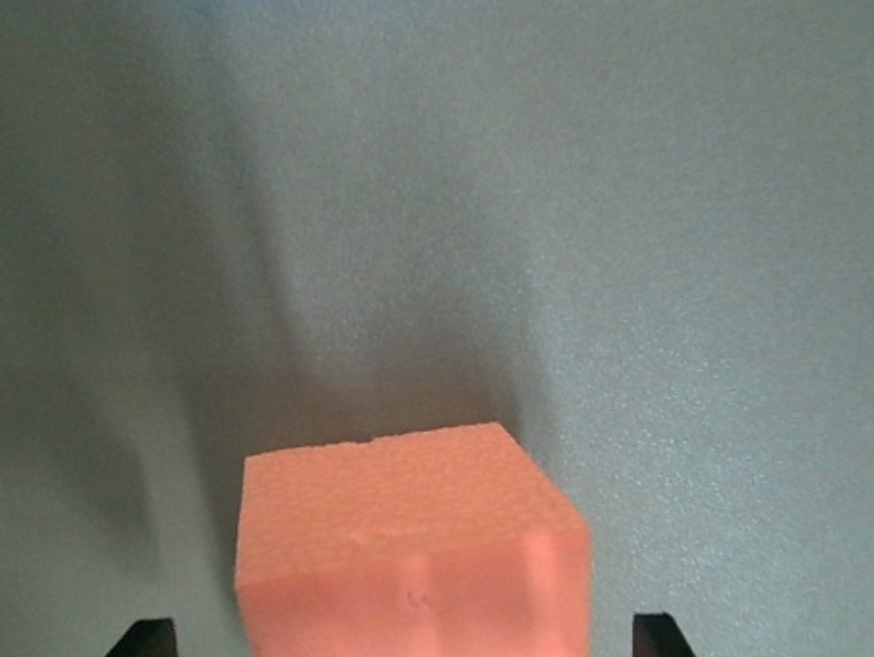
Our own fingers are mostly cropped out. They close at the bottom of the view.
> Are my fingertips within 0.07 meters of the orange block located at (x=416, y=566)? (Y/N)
Y
